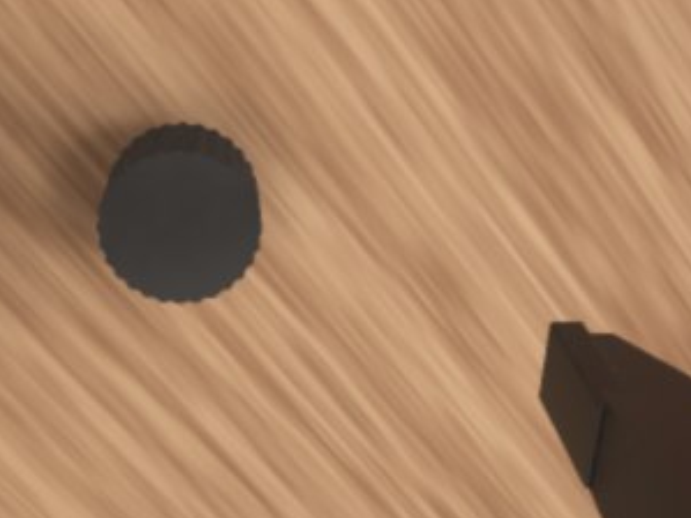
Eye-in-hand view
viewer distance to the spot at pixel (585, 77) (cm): 20.7
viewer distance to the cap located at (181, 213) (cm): 18.6
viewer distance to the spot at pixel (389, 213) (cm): 21.3
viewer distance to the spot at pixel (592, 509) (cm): 25.3
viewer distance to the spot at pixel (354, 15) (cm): 19.5
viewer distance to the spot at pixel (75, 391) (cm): 22.1
